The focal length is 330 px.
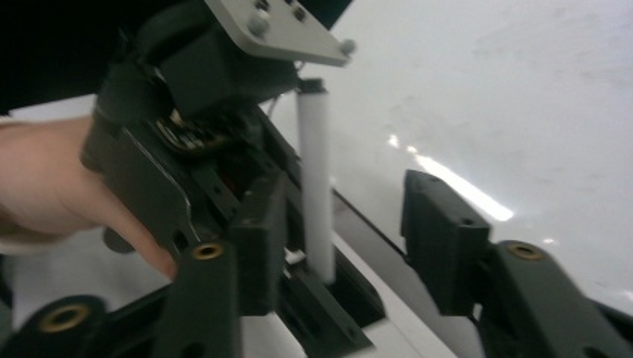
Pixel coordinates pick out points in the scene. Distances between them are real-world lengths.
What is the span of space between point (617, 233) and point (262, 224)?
18.8cm

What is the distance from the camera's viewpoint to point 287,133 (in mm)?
302

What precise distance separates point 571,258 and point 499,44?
146mm

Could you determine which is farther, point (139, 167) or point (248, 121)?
point (248, 121)

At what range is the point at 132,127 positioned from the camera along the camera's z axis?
105 mm

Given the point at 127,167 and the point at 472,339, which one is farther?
the point at 472,339

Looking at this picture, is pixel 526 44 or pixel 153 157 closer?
pixel 153 157

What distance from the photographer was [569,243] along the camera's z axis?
6.69 inches

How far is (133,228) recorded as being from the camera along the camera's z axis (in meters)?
0.124

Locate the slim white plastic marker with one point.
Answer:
[315,179]

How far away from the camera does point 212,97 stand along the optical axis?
0.099 meters

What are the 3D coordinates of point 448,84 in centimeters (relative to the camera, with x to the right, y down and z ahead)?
(9.6, -6.8, 23.4)

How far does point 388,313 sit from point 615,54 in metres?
0.205

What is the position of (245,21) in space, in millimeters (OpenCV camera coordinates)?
(-18, -41, 84)

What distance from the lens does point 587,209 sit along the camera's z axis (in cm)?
17.1

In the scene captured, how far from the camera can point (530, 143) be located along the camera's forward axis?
194 millimetres

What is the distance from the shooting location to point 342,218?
0.273m

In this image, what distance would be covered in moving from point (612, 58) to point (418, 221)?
19.0cm
